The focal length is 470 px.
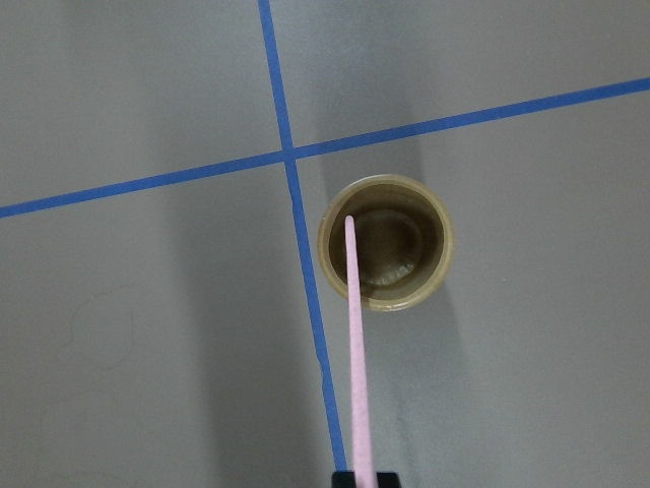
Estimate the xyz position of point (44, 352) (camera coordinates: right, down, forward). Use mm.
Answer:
(-264, 103, 438)

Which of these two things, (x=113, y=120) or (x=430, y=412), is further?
(x=113, y=120)

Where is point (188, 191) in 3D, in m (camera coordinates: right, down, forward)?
(-0.124, -0.046, 0.424)

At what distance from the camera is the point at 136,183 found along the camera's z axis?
1.410 feet

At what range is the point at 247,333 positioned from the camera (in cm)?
41.7

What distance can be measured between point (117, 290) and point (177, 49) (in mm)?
226

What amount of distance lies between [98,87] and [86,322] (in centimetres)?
21.8

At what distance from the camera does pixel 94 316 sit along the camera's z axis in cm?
43.3

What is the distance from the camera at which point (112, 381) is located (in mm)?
430

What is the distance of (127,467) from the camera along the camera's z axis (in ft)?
1.405

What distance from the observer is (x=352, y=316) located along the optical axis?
22.2 cm

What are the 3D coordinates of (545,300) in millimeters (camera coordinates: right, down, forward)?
(181, 48, 388)

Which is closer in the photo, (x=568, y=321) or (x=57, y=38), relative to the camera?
(x=568, y=321)

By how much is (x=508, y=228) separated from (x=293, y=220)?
0.182 meters

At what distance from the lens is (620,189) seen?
1.253ft

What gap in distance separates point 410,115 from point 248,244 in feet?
0.591

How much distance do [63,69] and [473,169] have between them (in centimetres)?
38.6

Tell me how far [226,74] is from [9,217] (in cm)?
24.7

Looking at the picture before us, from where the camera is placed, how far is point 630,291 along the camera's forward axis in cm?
38.1

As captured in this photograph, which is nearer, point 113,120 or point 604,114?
point 604,114

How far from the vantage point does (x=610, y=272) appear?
382mm
